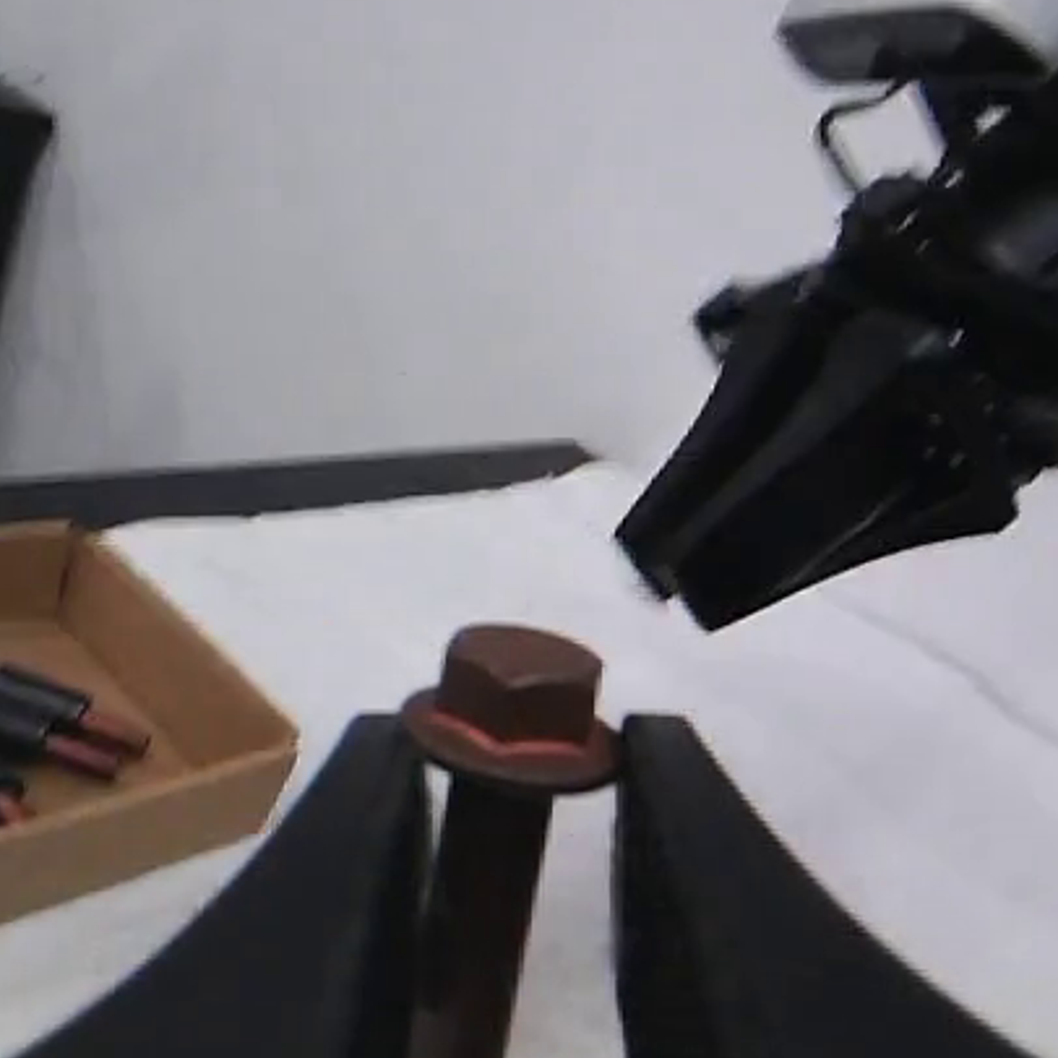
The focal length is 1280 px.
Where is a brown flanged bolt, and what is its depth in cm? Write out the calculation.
Location: (509, 723)
Edges: (507, 1044), (510, 627)
Span in pixels = sqrt((510 - 507)^2 + (1044 - 627)^2) = 417 px
True span: about 3.6 cm
Depth = focal length * true span / span in pixels = 1280 * 3.6 / 417 = 11.1 cm
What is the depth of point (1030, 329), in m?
0.260
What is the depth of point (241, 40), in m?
1.165
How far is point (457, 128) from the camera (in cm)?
100.1
